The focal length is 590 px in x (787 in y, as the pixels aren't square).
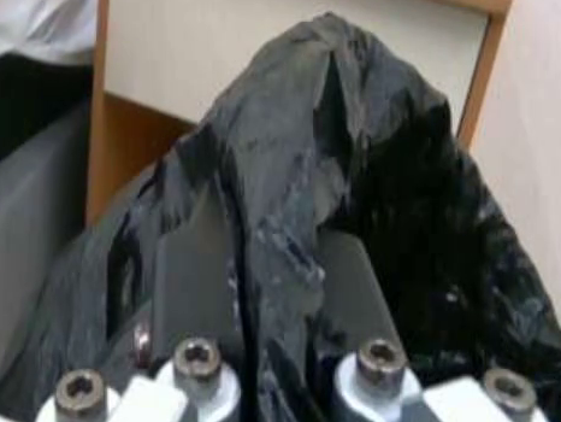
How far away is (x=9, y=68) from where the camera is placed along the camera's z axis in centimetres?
61.6

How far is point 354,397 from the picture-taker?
91 millimetres

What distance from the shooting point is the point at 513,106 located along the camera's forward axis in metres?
0.901

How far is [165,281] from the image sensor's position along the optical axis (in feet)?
0.348

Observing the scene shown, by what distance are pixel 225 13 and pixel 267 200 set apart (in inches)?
19.80

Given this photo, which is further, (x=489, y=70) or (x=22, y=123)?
(x=22, y=123)

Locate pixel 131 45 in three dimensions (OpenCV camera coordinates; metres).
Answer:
(-0.164, -0.136, 0.627)

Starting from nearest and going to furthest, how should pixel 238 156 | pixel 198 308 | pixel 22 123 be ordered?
pixel 198 308, pixel 238 156, pixel 22 123

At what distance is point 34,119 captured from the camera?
0.697 metres

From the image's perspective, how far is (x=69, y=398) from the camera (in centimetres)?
8.2

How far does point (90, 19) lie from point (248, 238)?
0.642 metres

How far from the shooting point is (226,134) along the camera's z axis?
0.440ft

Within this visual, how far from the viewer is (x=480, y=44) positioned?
1.822ft

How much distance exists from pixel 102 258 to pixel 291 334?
0.062 m

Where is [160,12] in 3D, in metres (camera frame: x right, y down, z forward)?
(-0.127, -0.157, 0.608)

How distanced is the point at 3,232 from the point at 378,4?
439 millimetres

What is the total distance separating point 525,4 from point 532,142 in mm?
151

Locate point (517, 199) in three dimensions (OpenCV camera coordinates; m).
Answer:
(0.350, -0.013, 0.940)

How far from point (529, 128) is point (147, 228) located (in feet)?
2.835

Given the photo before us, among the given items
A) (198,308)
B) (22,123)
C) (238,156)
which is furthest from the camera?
(22,123)

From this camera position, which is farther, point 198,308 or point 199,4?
point 199,4

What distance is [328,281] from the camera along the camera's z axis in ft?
0.367
